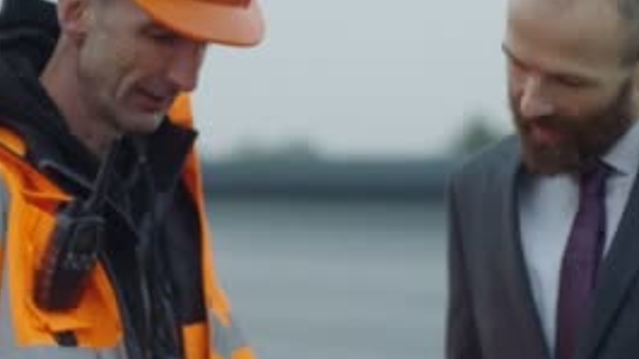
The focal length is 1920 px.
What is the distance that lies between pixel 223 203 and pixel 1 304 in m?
16.7

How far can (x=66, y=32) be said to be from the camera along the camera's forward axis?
9.62ft

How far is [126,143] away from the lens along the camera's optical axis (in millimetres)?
3064

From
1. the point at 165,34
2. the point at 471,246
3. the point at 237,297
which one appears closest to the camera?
the point at 165,34

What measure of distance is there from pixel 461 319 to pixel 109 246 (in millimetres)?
774

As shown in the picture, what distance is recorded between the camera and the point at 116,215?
2.92 metres

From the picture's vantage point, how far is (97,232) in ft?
9.19

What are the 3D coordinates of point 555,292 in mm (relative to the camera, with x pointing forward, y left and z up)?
(3233, -399, -191)

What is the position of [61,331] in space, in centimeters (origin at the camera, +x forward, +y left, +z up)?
(277, 37, -22)

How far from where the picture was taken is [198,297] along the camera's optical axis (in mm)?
3134

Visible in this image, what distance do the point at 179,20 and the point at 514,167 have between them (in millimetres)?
757

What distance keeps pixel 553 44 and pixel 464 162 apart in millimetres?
500

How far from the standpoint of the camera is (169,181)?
3.15 meters

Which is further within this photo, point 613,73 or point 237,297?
point 237,297

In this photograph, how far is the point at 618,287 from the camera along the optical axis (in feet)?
10.2

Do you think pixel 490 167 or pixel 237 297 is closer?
pixel 490 167

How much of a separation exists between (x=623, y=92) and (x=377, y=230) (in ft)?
44.7

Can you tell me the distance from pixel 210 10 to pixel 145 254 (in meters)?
0.40

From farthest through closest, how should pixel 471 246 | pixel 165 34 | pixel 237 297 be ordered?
1. pixel 237 297
2. pixel 471 246
3. pixel 165 34

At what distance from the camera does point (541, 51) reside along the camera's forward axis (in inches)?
118

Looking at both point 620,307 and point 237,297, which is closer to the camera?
point 620,307

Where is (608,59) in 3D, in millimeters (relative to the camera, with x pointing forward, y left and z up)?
(3000, -453, 189)

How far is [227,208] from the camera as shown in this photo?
62.7 feet
